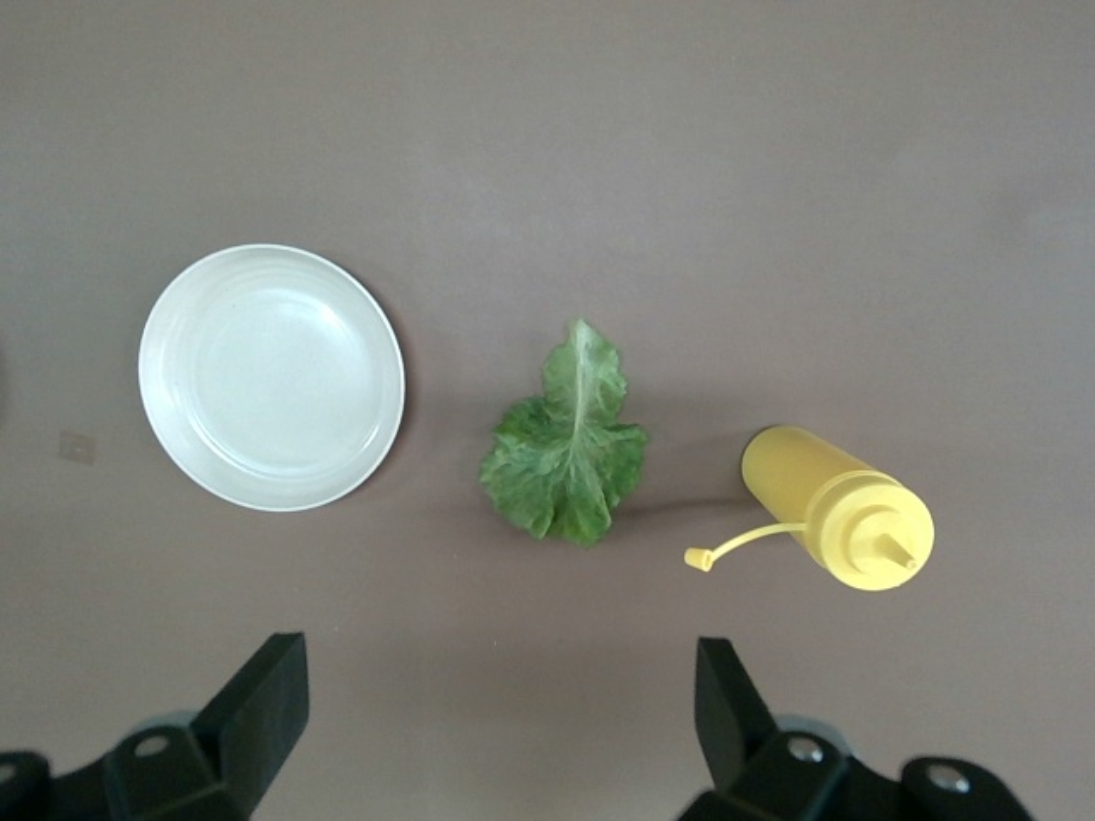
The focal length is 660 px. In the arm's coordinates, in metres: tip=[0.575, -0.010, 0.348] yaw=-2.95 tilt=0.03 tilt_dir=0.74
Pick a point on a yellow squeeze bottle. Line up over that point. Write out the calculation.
Yellow squeeze bottle: at (858, 520)
Going straight down, the gripper lands at: (544, 434)
Gap right in the picture ≈ 0.169 m
Gap up in the picture ≈ -0.023 m
Picture right, in the arm's axes = (cos(yaw), sin(yaw)) = (cos(-2.95), sin(-2.95)) = (-0.982, -0.190)
Picture up, in the arm's axes = (-sin(yaw), cos(yaw)) = (0.190, -0.982)
Move = gap right × picture right + gap up × picture up = 0.169 × (-0.982, -0.190) + (-0.023) × (0.190, -0.982) = (-0.170, -0.010) m
Target = tip + move = (0.575, -0.010) + (-0.170, -0.010) = (0.405, -0.020) m
Distance to move = √((-0.170)² + (-0.010)²) = 0.170 m
Lined up already (within 0.02 m)? 0.170 ≥ 0.02, so no
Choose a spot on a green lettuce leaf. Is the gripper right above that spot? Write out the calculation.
Green lettuce leaf: at (565, 462)
Going straight down, the gripper lands at: (544, 434)
Gap right in the picture ≈ 0.016 m
Gap up in the picture ≈ -0.021 m
Picture right, in the arm's axes = (cos(yaw), sin(yaw)) = (cos(-2.95), sin(-2.95)) = (-0.982, -0.190)
Picture up, in the arm's axes = (-sin(yaw), cos(yaw)) = (0.190, -0.982)
Move = gap right × picture right + gap up × picture up = 0.016 × (-0.982, -0.190) + (-0.021) × (0.190, -0.982) = (-0.020, 0.018) m
Target = tip + move = (0.575, -0.010) + (-0.020, 0.018) = (0.555, 0.008) m
Distance to move = √((-0.020)² + 0.018²) = 0.027 m
Lined up (within 0.02 m)? 0.027 ≥ 0.02, so no
